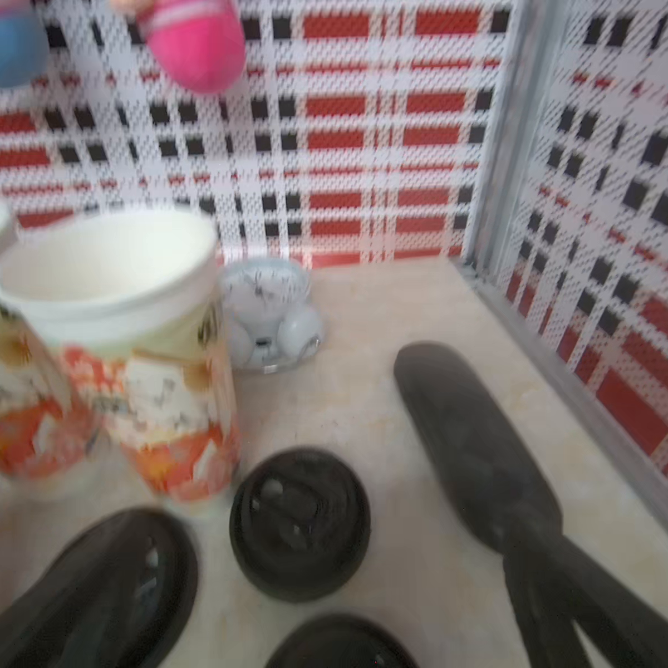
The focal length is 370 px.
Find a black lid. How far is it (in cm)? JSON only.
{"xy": [301, 509], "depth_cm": 23.4}
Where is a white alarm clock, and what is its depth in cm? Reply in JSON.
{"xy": [275, 332], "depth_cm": 33.6}
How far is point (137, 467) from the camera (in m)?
0.213
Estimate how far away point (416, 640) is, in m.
0.198
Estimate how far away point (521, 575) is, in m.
0.087
